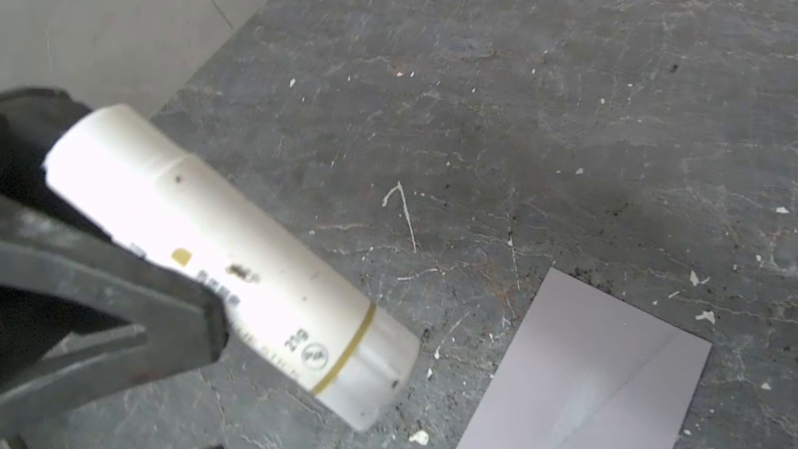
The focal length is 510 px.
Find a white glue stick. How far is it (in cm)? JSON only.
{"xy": [226, 253], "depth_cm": 11.2}
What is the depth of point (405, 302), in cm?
38.6
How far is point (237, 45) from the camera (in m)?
0.632
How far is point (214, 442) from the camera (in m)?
0.369
